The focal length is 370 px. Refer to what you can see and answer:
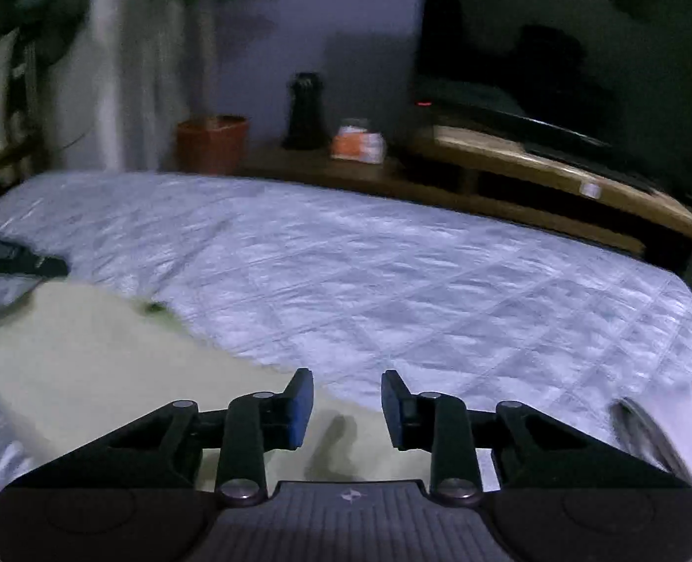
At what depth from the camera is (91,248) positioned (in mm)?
351

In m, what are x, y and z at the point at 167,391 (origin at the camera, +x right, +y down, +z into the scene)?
(-0.111, 0.067, 0.202)

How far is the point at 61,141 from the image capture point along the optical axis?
3.314 ft

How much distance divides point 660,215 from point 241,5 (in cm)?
155.1

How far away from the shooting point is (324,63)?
115.4cm

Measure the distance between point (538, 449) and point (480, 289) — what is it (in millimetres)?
281

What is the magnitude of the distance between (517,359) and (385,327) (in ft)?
0.350

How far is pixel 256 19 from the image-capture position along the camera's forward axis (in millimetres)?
1087

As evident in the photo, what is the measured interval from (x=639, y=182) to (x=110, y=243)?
4.128ft

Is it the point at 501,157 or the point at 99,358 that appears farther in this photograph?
the point at 501,157

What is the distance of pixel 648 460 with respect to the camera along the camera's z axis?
0.163 m

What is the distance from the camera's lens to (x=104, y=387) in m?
0.197

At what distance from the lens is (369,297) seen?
1.017ft

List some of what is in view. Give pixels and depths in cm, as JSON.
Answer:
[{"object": "dark television", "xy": [574, 51], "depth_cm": 71.6}, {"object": "bed", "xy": [401, 280], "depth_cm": 33.5}, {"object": "potted plant", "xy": [210, 140], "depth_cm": 94.1}, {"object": "low wooden TV stand", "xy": [548, 170], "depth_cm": 77.6}]

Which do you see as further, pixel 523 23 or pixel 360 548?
pixel 523 23

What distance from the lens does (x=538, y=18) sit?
0.696 m

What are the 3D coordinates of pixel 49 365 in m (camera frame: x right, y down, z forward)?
(-0.222, 0.059, 0.205)

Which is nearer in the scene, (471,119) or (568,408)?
(568,408)
